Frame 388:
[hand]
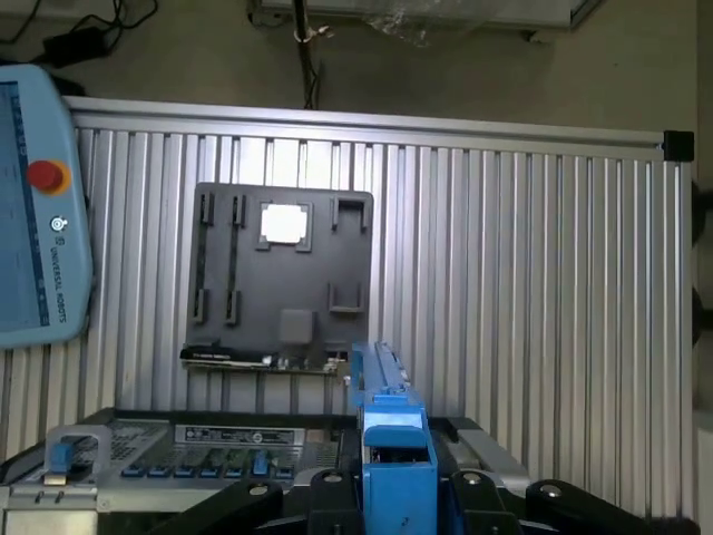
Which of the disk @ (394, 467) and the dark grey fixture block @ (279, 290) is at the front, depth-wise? the disk
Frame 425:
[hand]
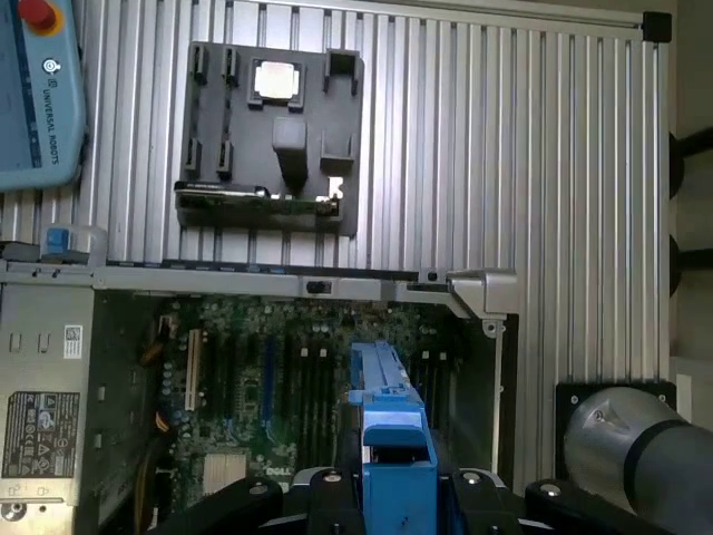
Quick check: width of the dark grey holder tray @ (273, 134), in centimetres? 20.0cm
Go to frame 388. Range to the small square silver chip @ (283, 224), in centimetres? 49.4cm
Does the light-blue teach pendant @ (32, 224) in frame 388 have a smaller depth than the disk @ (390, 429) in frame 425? nope
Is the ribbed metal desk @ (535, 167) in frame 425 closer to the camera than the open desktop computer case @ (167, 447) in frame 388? nope
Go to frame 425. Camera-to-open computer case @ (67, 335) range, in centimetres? 33.3cm
